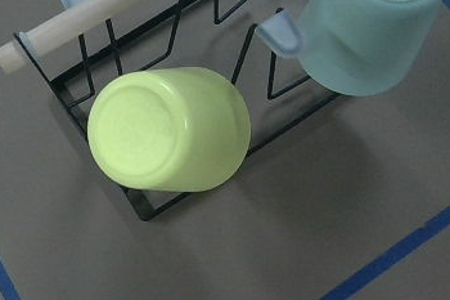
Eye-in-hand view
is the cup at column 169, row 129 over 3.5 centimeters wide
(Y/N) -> Y.
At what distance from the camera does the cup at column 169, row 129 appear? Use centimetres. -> 29.2 centimeters.
